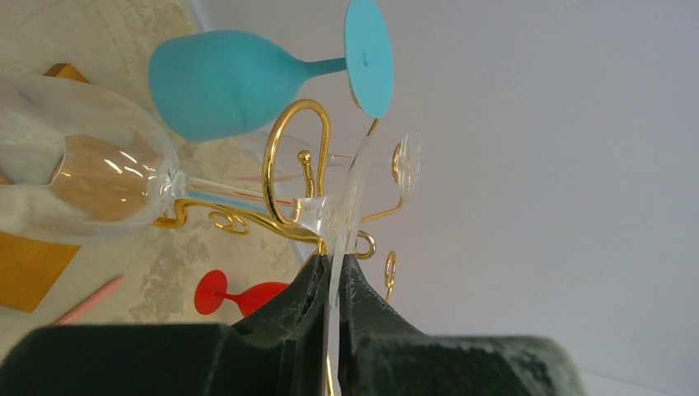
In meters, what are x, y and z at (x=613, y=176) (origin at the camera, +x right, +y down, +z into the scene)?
(0.344, -0.033, 0.466)

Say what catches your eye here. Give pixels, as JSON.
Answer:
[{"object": "stem", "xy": [239, 193]}, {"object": "clear wine glass", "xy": [82, 177]}, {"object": "teal glass", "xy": [223, 82]}]

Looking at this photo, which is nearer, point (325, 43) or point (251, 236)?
point (325, 43)

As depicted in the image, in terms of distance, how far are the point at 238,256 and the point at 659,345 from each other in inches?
32.74

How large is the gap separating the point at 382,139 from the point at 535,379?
0.531 m

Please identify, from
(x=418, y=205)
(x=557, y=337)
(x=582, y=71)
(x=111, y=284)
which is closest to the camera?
(x=582, y=71)

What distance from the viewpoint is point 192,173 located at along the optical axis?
523 mm

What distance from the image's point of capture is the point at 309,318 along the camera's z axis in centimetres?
8.2

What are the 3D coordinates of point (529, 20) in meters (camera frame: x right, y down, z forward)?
(0.186, -0.192, 0.372)

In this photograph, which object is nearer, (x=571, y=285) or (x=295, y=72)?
(x=295, y=72)

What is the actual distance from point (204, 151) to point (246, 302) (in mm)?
239

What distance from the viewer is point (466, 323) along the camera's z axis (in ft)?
2.859

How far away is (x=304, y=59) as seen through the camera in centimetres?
49.9

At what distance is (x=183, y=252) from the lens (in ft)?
1.726

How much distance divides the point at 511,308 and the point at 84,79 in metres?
0.814

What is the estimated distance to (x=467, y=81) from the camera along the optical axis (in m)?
0.440

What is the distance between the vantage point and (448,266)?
2.394 feet

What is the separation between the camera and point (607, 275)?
59.7cm
